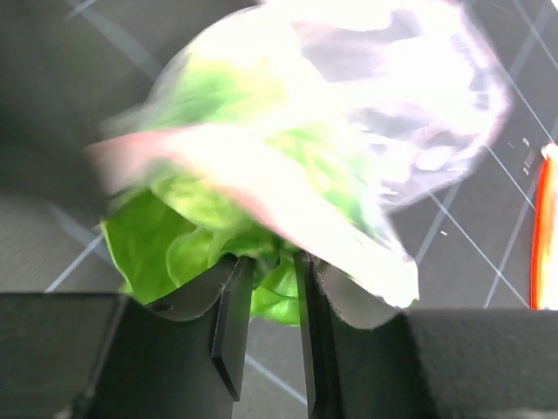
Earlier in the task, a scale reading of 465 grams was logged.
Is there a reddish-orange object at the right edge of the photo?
Yes, there is.
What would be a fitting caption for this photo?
A gripper's dark jaws close in on a bright green and clear plastic item over a dark gridded surface.
I'm trying to figure out how much farther back the blurred bag near (392, 113) is than pixel (14, 111). Any idea?
My estimate is 0.129m.
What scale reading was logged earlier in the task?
465 grams
What's the distance between pixel (14, 111) and pixel (489, 155)?
approx 0.427m
How much distance lies between pixel (125, 104) and the blurred bag near (392, 113), point to point?
0.230m or so.
From this vantage point, how far off is pixel (411, 237)?
0.311m, roughly.
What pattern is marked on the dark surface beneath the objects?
It has a grid of thin, pale lines.
